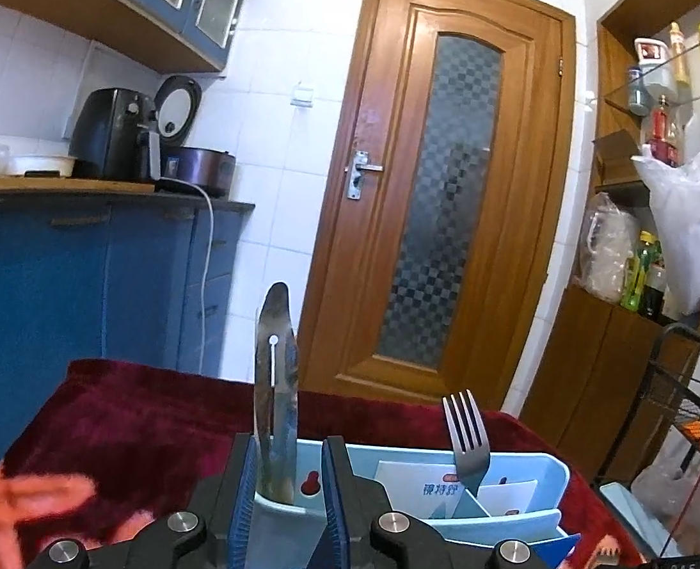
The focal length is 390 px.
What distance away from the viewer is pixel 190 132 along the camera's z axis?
141.3 cm

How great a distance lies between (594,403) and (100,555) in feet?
3.653

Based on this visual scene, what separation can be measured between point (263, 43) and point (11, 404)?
4.856ft

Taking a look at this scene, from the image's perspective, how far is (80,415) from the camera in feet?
0.900

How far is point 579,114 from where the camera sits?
126.1cm

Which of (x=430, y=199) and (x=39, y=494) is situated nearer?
(x=39, y=494)

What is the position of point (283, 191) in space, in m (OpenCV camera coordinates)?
(-0.239, -0.351, 1.429)

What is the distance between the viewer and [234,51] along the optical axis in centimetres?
135.0

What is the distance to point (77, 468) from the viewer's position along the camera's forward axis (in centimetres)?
21.4

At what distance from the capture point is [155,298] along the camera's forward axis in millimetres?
927

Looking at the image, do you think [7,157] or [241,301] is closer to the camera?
[7,157]

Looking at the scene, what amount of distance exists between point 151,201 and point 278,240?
0.671 m

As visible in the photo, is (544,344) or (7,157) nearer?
(7,157)

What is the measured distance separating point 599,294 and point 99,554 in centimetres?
130.6

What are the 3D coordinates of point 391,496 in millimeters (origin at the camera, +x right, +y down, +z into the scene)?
(25, 109, 185)

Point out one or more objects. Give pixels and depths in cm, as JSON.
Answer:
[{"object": "pale blue utensil holder", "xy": [525, 481], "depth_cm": 21.2}, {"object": "flat metal utensil", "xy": [276, 392], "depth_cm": 16.2}]

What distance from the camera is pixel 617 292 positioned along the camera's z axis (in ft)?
3.362

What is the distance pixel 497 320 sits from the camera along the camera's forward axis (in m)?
1.407
